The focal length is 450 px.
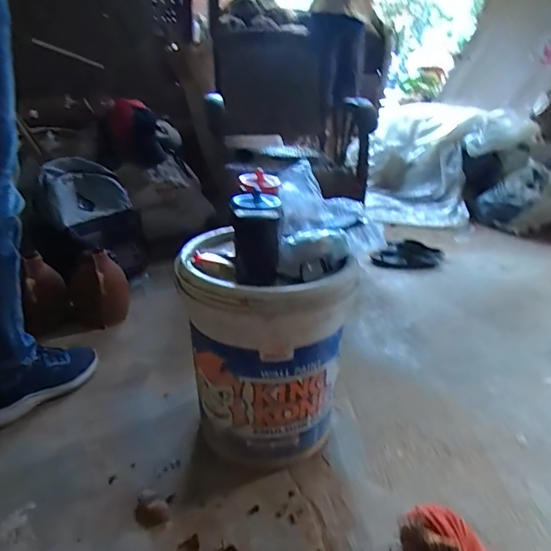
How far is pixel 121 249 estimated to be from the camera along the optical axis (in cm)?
143.6

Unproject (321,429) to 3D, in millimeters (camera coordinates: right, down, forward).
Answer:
(86, 290, 846)

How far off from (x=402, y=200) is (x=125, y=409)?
1792mm

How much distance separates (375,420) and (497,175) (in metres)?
1.565

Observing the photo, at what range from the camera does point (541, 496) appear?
78.1cm

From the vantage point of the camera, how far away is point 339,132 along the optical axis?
5.648ft

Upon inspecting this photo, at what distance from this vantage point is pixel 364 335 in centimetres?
125.1

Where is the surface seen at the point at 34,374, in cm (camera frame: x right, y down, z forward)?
(-49.0, 20.1, 91.6)

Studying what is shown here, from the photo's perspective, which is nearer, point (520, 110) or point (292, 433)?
point (292, 433)

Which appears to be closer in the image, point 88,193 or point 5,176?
point 5,176

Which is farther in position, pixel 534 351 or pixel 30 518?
pixel 534 351

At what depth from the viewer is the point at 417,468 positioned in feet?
2.647

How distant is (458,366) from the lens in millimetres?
1107

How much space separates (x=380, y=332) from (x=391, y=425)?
1.142 feet

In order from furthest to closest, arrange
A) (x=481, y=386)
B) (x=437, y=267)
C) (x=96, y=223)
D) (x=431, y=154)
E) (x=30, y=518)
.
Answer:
1. (x=431, y=154)
2. (x=437, y=267)
3. (x=96, y=223)
4. (x=481, y=386)
5. (x=30, y=518)

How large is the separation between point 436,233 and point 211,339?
57.88 inches

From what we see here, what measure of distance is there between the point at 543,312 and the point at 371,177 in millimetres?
1225

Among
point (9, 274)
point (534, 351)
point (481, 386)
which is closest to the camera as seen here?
point (9, 274)

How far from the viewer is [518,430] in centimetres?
92.1

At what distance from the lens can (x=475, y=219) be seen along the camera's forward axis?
81.94 inches

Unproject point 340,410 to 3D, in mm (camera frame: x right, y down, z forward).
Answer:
(142, 293, 981)

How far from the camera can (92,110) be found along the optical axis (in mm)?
1871

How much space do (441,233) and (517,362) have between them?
92.0cm
